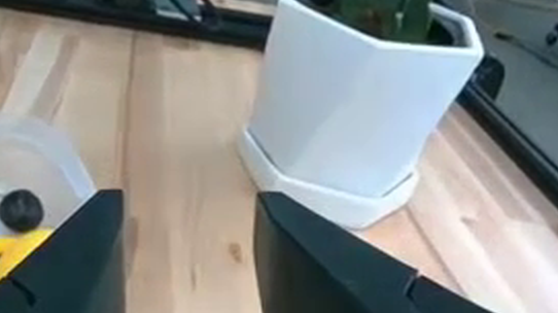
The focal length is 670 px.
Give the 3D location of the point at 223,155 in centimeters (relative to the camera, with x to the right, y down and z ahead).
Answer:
(-4.5, -0.1, 52.5)

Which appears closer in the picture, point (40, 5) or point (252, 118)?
point (252, 118)

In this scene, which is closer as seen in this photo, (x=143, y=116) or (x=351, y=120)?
(x=351, y=120)

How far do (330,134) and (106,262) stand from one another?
1.240ft

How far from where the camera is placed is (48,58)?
59.4cm

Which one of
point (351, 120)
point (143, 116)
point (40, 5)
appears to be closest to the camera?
point (351, 120)

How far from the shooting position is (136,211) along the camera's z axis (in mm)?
432

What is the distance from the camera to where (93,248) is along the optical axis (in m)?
0.08

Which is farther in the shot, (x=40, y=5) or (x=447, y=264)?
(x=40, y=5)

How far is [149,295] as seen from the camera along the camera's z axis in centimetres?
36.7

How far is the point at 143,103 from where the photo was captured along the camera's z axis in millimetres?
563

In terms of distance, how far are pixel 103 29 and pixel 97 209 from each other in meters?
0.63

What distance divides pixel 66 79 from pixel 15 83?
48 mm

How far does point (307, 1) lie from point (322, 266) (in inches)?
16.49

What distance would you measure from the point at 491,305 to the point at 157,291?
0.21m

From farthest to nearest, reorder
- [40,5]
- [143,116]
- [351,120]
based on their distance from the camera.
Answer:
[40,5] > [143,116] > [351,120]

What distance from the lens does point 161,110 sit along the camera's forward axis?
564 mm

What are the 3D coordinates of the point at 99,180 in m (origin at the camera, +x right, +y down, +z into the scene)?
(-0.123, 0.017, 0.451)

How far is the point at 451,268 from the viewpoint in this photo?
47.7 centimetres

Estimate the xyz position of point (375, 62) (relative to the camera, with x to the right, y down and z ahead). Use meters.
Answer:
(0.055, -0.057, 0.417)

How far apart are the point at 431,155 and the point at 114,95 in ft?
0.92

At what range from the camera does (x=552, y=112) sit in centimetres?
345.2

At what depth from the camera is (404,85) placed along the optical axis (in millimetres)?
429
